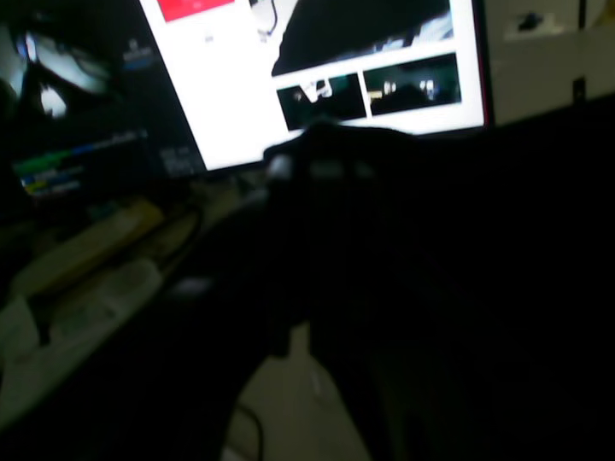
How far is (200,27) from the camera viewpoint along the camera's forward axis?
55.8 centimetres

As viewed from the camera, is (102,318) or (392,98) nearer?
(392,98)

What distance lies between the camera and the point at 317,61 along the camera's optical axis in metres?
0.54

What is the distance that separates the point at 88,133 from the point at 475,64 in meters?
0.52

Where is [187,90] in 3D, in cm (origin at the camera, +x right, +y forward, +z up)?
(-15.3, 59.8, 18.0)

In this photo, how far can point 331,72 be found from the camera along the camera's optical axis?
0.55 metres

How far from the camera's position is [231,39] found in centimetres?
55.6

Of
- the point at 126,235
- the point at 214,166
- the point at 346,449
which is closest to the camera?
the point at 346,449

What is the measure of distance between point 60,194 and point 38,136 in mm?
92

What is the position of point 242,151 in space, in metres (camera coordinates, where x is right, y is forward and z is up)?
(-0.087, 0.620, 0.105)

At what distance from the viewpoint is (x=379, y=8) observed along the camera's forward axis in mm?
502

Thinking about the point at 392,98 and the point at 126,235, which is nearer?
the point at 392,98

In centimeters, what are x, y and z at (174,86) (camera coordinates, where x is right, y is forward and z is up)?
(-17.0, 60.0, 18.5)

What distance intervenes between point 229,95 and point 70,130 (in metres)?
0.25

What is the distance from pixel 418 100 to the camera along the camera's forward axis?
53.7 cm

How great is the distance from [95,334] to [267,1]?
1.758 feet

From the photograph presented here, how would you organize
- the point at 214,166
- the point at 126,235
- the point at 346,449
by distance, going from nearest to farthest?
the point at 346,449
the point at 214,166
the point at 126,235

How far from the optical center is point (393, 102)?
54.5 cm

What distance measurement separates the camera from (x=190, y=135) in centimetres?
62.8

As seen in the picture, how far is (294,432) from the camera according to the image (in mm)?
512

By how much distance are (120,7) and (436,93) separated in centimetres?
39.4

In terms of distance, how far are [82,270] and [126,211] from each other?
17.6 centimetres

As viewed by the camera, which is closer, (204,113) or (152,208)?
(204,113)
